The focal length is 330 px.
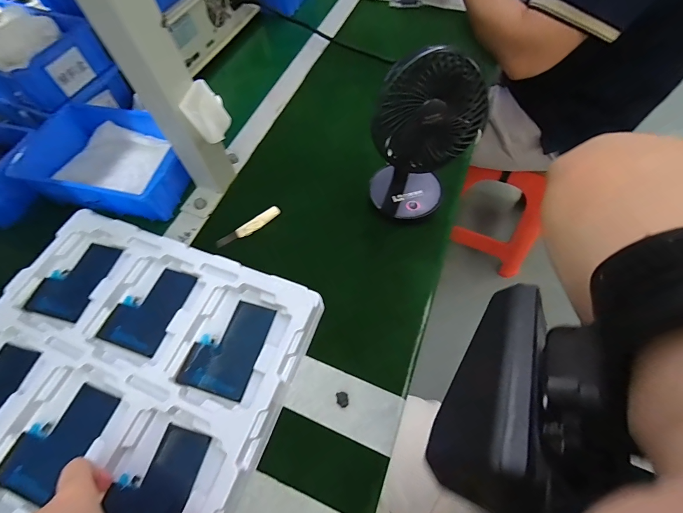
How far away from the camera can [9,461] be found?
0.286 meters

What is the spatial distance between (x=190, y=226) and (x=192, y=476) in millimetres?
281

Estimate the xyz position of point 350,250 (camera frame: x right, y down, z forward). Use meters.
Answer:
(0.014, -0.009, 0.502)

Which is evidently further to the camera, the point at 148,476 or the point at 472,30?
the point at 472,30

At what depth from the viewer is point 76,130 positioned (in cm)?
47.9

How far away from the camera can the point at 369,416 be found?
0.309 m

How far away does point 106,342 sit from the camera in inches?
13.03

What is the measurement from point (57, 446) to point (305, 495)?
223 mm

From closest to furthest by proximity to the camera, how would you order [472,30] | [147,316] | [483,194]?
[147,316], [472,30], [483,194]

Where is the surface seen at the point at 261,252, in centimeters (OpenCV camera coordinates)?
(-12.0, -0.6, 49.0)

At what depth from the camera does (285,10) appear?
66.9 centimetres

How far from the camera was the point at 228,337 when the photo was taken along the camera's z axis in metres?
0.327

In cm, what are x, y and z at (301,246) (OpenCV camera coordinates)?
(-6.1, -1.6, 50.2)

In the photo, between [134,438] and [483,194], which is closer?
[134,438]

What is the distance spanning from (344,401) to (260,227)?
22.9 cm

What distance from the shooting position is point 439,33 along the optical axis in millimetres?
599

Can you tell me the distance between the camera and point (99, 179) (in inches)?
18.50

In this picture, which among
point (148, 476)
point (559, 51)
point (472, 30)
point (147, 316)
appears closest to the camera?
point (148, 476)

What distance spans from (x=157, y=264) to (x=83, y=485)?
8.19 inches

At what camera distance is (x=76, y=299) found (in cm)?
35.7

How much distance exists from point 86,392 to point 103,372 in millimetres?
25

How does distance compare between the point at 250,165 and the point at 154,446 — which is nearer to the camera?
the point at 154,446

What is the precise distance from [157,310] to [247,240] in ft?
0.560
